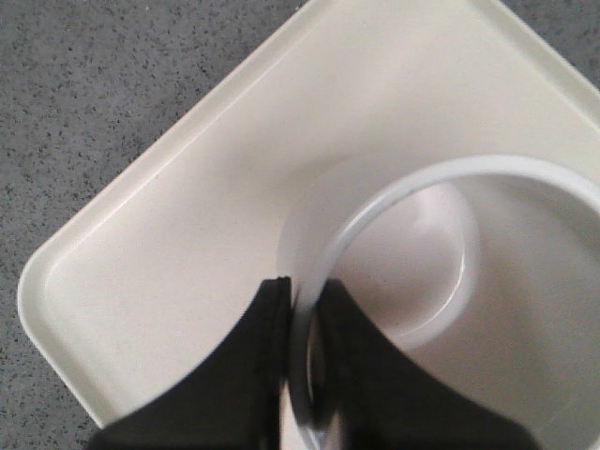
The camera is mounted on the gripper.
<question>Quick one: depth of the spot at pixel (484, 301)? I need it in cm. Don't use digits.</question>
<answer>eighteen centimetres</answer>
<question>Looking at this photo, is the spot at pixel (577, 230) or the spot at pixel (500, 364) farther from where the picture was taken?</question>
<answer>the spot at pixel (500, 364)</answer>
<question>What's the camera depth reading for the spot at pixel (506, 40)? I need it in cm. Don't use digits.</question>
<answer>twenty-five centimetres</answer>
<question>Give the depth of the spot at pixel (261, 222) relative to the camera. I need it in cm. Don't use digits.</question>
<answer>twenty-five centimetres</answer>
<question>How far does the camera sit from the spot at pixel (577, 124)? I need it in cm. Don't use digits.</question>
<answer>twenty-four centimetres</answer>
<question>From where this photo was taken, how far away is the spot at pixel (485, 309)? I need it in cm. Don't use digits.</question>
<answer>eighteen centimetres</answer>
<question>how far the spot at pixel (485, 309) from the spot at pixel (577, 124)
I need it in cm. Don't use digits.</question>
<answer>thirteen centimetres</answer>
